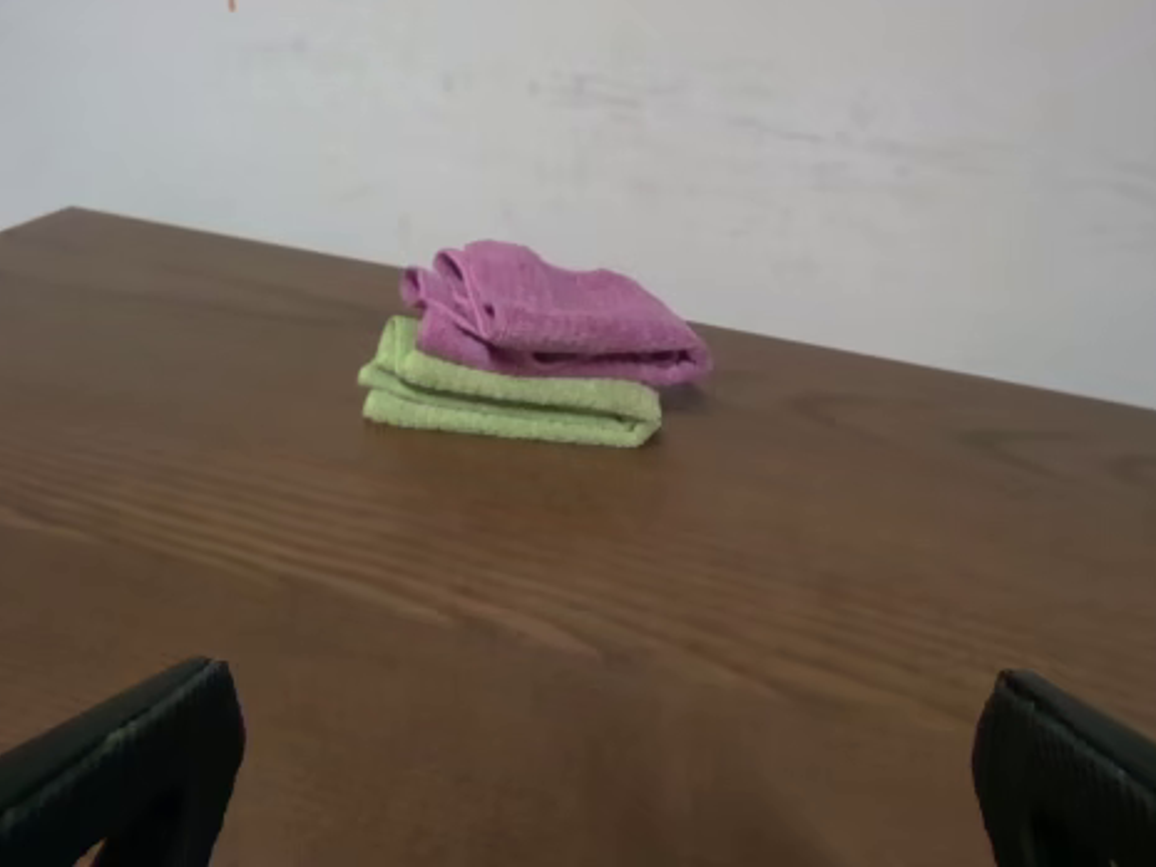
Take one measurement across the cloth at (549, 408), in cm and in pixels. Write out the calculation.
Actual span ≈ 16.0 cm
Endpoints: (369, 363), (651, 434)
Span in pixels = √((651 − 369)² + (434 − 363)²) = 291 px
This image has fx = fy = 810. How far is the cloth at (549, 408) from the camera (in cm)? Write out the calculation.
Depth = focal length × actual span ÷ span in pixels = 810 × 16.0 ÷ 291 = 44.5 cm
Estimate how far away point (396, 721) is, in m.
0.285
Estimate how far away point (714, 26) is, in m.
0.559
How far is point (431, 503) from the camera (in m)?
0.393
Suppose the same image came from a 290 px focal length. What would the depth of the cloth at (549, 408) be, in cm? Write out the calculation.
Depth = focal length × actual span ÷ span in pixels = 290 × 16.0 ÷ 291 = 15.9 cm
